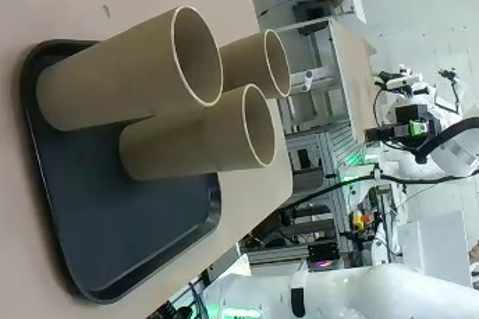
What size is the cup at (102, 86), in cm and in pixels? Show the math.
True size ≈ 16.8 cm
Edges: (41, 107), (215, 49)
Apparent size = √((215 - 41)² + (107 - 49)²) = 183 px
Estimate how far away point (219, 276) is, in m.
0.997
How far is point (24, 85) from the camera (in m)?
0.415
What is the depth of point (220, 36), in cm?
86.2
